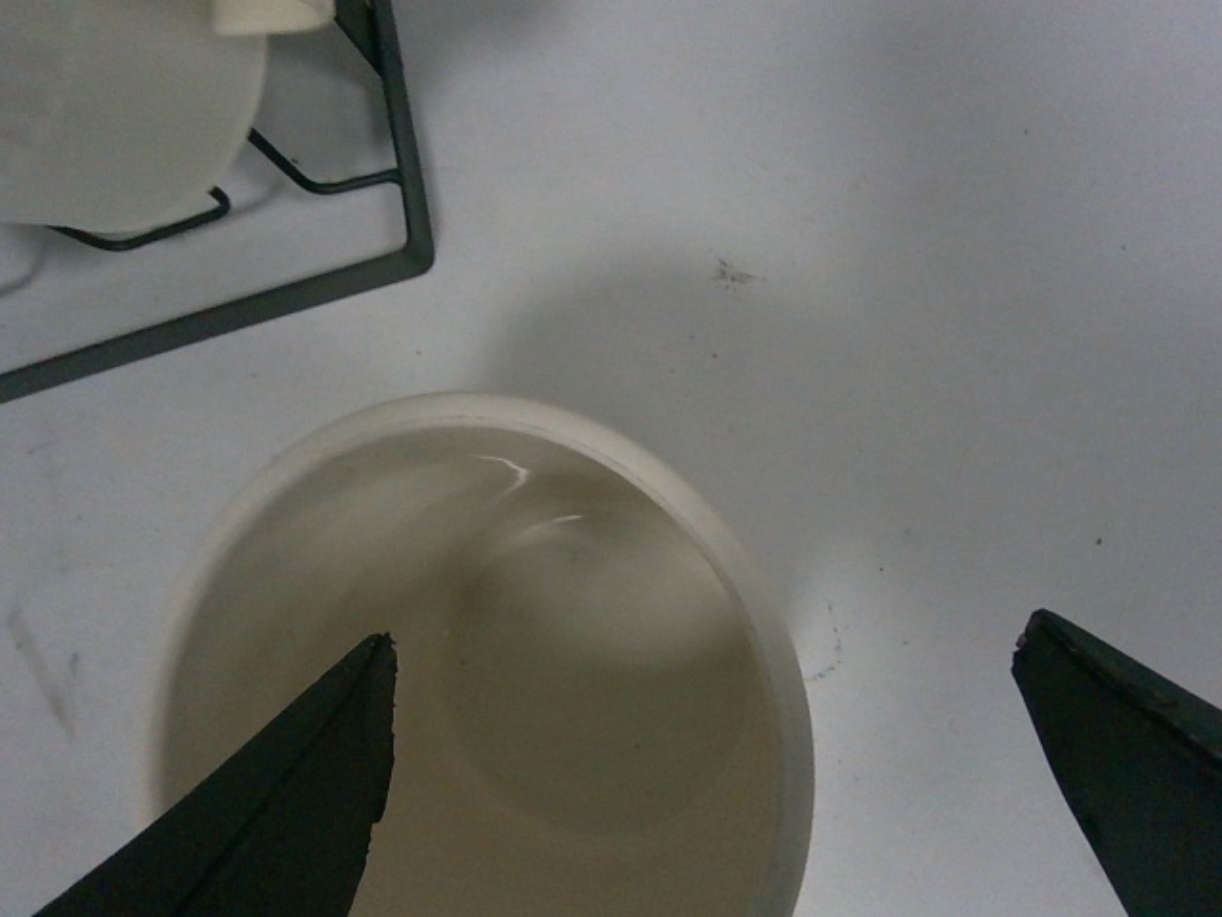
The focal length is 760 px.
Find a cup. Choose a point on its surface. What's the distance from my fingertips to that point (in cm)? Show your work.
Where the fingertips would meet: at (671, 638), depth ≈ 10.0 cm
Cup: at (604, 721), depth ≈ 17.8 cm
Forward = object depth - fingertip depth = 17.8 - 10.0 = 7.8 cm
Right of the fingertips ≈ -1.0 cm
Down from the fingertips ≈ 3.7 cm
Distance = sqrt(forward^2 + right^2 + down^2) = sqrt(7.8^2 + (-1.0)^2 + 3.7^2) = 8.7 cm
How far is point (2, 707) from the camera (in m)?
0.211
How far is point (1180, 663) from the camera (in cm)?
15.9
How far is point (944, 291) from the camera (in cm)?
17.8
